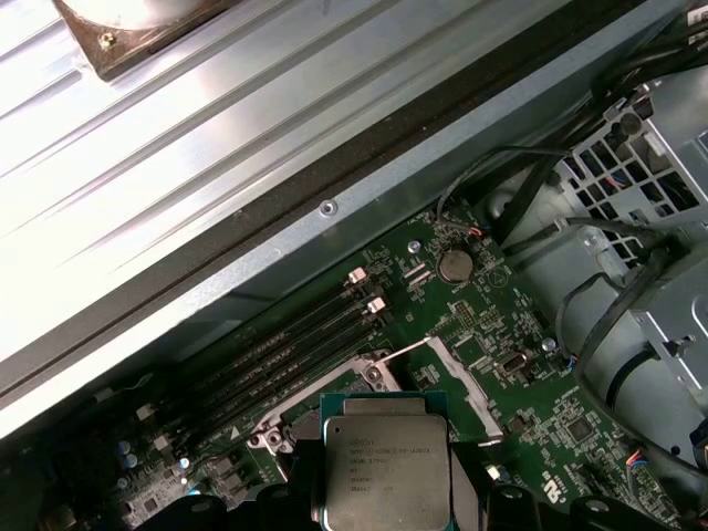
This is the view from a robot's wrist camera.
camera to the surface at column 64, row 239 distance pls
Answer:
29.5 cm.
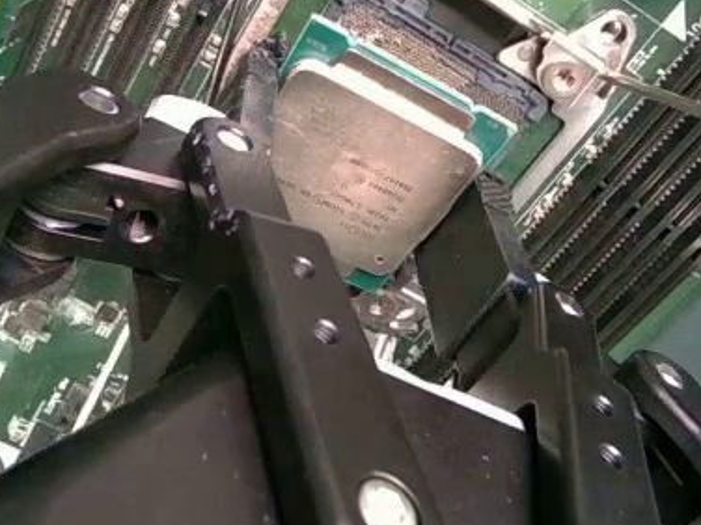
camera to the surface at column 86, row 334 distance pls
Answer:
19.8 cm.
